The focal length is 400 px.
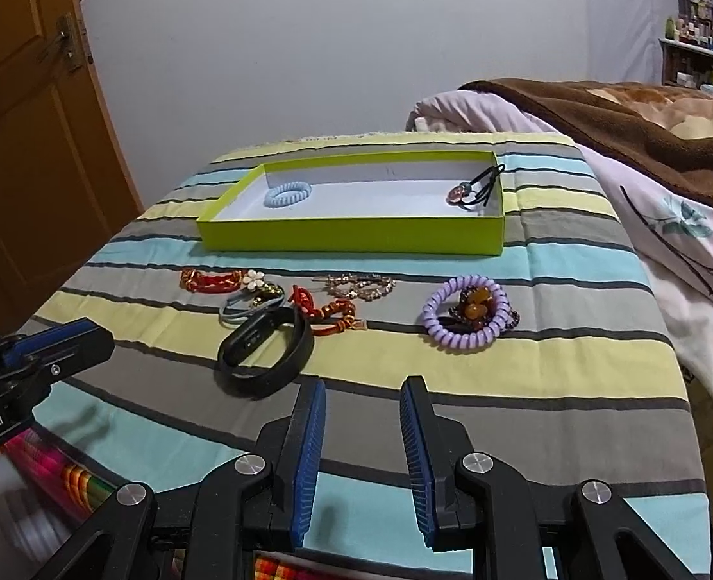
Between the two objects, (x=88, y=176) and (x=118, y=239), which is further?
(x=88, y=176)

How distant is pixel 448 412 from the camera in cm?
19.6

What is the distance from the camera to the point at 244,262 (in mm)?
348

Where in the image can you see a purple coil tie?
(467,313)

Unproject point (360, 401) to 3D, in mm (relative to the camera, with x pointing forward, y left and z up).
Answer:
(211, -2, -62)

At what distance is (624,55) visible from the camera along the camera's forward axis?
146.7 centimetres

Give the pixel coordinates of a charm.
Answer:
(478, 193)

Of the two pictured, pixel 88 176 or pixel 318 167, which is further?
pixel 88 176

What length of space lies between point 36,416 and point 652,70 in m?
2.745

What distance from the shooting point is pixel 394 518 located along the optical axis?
0.154 meters

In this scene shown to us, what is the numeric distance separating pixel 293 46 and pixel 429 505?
1.497 metres

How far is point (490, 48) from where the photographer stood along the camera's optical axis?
1.366m

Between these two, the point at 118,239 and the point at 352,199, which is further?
the point at 118,239

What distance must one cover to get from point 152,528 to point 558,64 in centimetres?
203.4

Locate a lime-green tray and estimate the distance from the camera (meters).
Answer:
[363,238], 0.317 meters

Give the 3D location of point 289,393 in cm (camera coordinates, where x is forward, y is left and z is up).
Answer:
(22.1, 3.9, -6.0)

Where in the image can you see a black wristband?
[267,351]

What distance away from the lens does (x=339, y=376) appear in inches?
8.99

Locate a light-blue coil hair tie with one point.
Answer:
(287, 194)

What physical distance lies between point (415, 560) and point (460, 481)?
0.092 metres

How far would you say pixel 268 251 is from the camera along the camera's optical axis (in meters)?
0.355

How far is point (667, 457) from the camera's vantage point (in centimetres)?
13.9
